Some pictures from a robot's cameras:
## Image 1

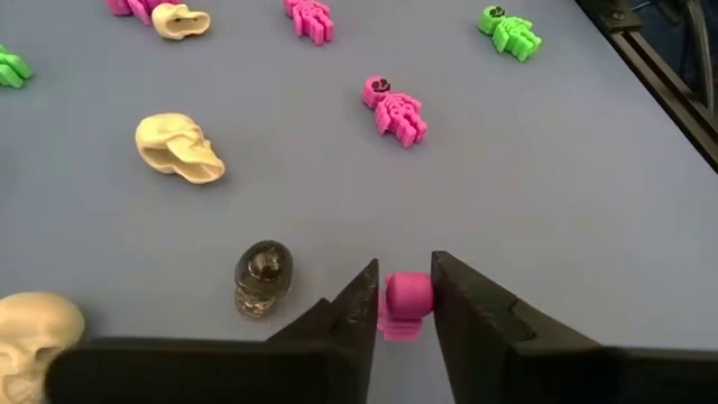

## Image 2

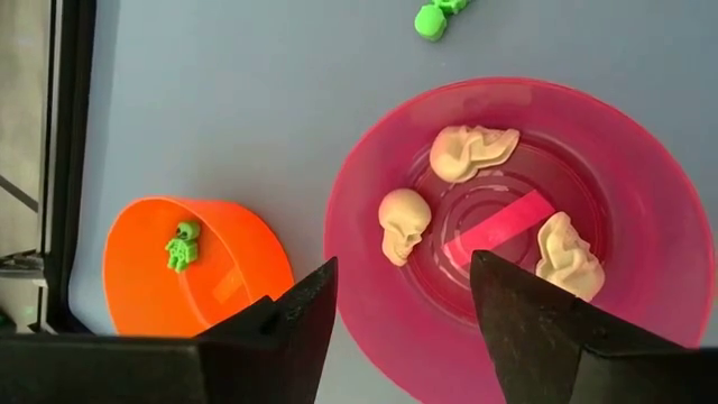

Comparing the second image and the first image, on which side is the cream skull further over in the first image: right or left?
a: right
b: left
b
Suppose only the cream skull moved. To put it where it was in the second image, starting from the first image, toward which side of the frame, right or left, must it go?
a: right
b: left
a
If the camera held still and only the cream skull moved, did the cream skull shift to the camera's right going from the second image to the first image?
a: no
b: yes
a
